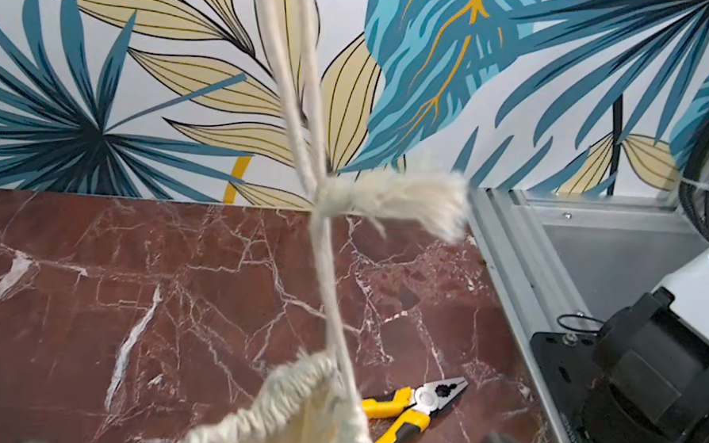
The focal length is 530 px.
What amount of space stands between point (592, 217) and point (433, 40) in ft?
1.04

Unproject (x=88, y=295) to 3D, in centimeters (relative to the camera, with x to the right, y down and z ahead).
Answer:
(-26.8, 7.1, 50.7)

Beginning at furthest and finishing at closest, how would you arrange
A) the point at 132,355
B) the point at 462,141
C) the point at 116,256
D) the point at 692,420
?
1. the point at 462,141
2. the point at 116,256
3. the point at 132,355
4. the point at 692,420

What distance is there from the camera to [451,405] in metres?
0.51

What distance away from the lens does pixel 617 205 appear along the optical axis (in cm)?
77.8

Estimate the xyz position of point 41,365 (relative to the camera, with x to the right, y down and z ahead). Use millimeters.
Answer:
(-278, 121, 447)

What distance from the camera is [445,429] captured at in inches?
19.56

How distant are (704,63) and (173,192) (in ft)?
2.13

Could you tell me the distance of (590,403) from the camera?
0.50 m

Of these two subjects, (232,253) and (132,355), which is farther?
(232,253)

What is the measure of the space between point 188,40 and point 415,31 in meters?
0.25

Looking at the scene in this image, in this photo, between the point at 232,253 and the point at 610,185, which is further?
the point at 610,185

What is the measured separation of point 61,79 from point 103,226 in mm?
169

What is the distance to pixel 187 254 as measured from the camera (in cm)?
57.2

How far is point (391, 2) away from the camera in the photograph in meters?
0.56

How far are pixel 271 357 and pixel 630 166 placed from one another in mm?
532

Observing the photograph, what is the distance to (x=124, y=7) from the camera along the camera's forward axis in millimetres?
518

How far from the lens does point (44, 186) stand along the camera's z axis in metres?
0.65

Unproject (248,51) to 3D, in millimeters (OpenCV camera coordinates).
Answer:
(-120, -179, 574)

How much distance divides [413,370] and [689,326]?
0.22 m

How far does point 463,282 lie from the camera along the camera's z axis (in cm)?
62.6

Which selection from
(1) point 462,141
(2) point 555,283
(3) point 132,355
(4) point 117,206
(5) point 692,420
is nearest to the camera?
(5) point 692,420

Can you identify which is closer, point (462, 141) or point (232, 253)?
point (232, 253)
